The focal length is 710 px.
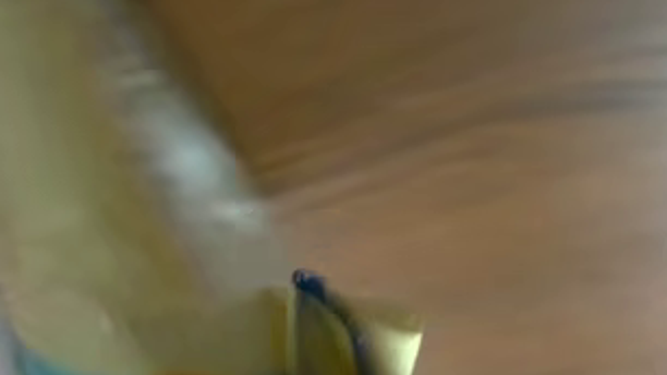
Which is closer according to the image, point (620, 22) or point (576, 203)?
point (620, 22)

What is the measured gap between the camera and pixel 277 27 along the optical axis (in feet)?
0.665

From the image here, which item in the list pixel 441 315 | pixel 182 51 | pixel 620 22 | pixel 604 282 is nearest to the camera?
pixel 620 22

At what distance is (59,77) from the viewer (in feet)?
0.721

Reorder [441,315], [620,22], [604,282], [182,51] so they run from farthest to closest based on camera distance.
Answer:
1. [441,315]
2. [604,282]
3. [182,51]
4. [620,22]

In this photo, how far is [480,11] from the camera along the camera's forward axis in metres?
0.190

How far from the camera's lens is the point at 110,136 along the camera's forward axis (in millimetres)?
229

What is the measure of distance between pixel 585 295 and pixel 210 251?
0.131 m

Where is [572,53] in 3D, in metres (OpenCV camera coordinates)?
(0.066, -0.037, 0.191)

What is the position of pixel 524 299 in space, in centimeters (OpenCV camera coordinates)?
(6.7, 3.9, 24.5)

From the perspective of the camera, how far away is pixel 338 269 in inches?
9.90

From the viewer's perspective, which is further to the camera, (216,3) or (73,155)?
(73,155)

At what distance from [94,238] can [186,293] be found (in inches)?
1.47

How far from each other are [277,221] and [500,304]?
0.083 meters

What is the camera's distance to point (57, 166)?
0.238 m

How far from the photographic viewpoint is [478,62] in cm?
19.8

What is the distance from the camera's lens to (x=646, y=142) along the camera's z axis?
0.203 m

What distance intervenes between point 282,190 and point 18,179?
0.090 meters

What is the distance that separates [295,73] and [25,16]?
8.0 cm

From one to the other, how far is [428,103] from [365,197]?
4.0cm

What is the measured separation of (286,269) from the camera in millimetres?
253

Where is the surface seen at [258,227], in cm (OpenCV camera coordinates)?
(-2.5, 1.4, 24.3)

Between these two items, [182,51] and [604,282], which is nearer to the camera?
[182,51]
